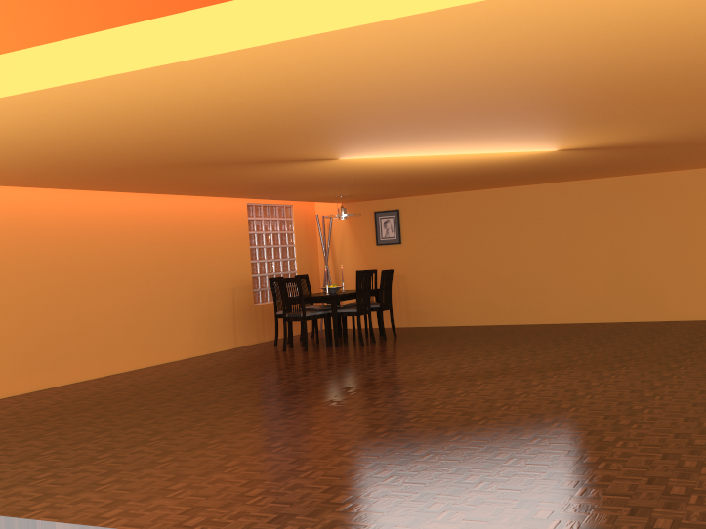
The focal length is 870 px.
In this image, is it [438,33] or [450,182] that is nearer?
[438,33]

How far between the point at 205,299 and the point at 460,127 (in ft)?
17.1

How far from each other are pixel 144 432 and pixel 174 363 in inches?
148

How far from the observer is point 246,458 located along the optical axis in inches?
172

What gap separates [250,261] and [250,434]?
5711 millimetres

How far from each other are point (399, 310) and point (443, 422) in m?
6.55

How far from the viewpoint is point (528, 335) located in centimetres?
942

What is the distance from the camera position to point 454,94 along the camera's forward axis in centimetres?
408

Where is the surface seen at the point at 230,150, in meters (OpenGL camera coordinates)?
(-0.78, 0.73, -5.59)

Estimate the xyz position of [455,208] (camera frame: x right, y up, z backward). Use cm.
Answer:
(131, 72, -1109)

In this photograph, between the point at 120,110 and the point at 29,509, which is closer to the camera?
the point at 29,509

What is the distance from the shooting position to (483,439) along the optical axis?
4433 mm

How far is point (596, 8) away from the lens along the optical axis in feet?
8.97

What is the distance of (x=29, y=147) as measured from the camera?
4896mm

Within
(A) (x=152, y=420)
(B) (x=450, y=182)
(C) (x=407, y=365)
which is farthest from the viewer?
(B) (x=450, y=182)

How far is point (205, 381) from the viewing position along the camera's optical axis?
7.43 m

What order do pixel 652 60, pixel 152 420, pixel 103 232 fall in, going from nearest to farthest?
pixel 652 60, pixel 152 420, pixel 103 232

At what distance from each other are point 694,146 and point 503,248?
377cm

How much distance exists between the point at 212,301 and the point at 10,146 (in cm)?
513

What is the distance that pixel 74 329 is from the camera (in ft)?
26.1

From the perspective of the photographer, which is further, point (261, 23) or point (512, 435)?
point (512, 435)

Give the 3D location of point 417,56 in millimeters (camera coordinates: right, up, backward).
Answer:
(240, 774, -3240)

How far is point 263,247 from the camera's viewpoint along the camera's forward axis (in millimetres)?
10831
